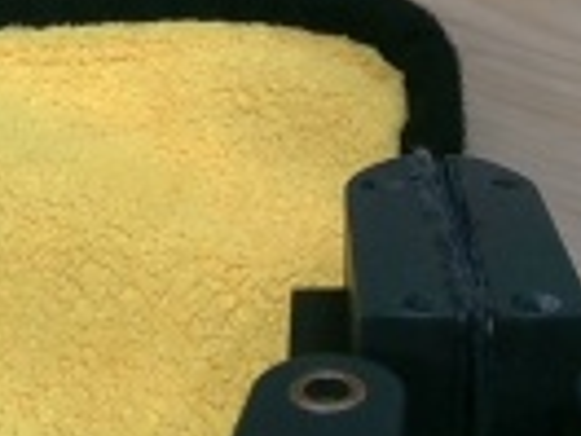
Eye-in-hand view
the spot at pixel (134, 165) camera distance	15.3 centimetres
Euclidean the spot at pixel (569, 270)–the spot at pixel (371, 226)	1.9 centimetres
the spot at pixel (327, 200) camera depth	14.2 centimetres
deeper object, the spot at pixel (371, 226) vs the spot at pixel (134, 99)	the spot at pixel (134, 99)
estimated depth of the spot at pixel (569, 270)	8.1 centimetres
the spot at pixel (143, 99) distance from lens	15.9 centimetres
